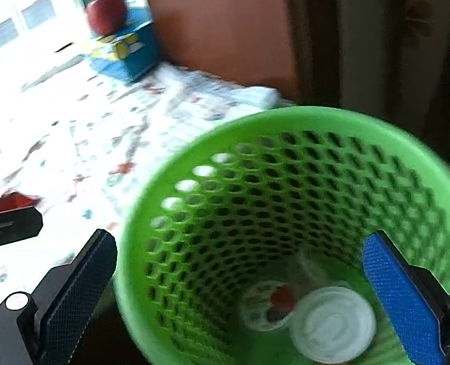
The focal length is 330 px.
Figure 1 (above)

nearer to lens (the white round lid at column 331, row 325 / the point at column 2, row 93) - the white round lid at column 331, row 325
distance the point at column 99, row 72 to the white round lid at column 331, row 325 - 63.9 cm
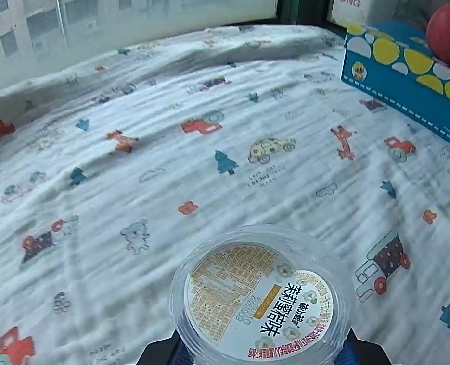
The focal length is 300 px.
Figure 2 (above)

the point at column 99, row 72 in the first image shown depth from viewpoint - 63.9 cm
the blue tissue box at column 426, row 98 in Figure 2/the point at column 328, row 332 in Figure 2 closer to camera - the point at column 328, row 332 in Figure 2
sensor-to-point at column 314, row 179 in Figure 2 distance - 22.8 cm
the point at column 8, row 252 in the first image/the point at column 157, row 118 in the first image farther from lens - the point at column 157, row 118 in the first image
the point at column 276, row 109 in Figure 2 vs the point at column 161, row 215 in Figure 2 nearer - the point at column 161, row 215 in Figure 2
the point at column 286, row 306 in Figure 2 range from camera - 9.7 cm
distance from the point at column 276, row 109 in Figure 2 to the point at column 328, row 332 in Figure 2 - 25.5 cm
